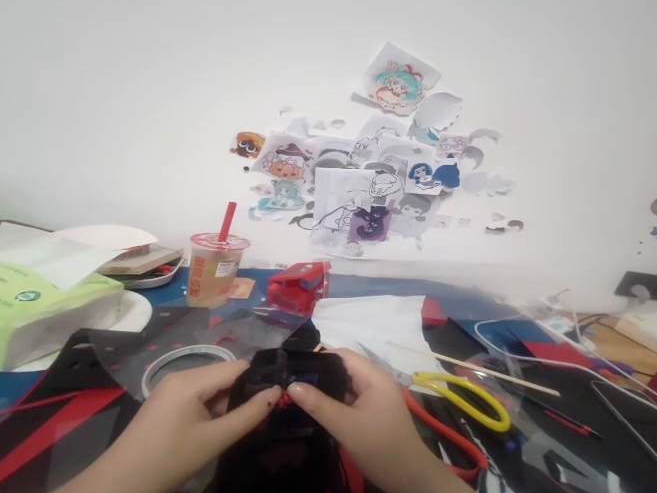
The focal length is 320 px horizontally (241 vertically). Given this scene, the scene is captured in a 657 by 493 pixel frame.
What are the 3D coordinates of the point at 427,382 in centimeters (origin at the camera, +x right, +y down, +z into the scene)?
(11.6, 20.2, 40.6)

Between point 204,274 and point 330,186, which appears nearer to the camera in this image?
point 204,274

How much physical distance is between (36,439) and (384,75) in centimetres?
73.7

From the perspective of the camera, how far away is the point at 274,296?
0.541 meters

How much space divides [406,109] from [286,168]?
0.911 feet

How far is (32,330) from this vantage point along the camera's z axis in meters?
0.345

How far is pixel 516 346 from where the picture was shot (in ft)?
1.757

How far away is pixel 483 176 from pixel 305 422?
24.75 inches

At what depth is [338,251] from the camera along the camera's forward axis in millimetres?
707

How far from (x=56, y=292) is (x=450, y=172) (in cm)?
64.9

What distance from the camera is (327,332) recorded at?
18.64 inches

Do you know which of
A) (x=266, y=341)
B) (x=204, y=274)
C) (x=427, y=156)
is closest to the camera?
(x=266, y=341)

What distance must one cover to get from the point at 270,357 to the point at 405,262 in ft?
1.751

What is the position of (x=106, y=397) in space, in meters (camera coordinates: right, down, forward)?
(-0.207, 0.181, 0.344)

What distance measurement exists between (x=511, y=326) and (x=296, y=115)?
25.39 inches

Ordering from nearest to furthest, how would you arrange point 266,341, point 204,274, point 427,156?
1. point 266,341
2. point 204,274
3. point 427,156

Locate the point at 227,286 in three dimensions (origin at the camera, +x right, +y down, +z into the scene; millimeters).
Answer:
(-156, 77, 522)

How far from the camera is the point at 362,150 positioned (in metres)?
0.591

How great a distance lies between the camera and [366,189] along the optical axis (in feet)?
2.067

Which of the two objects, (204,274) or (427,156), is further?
(427,156)

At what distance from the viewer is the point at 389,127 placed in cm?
57.5

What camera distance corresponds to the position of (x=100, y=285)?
1.294 ft

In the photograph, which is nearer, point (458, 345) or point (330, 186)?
point (458, 345)
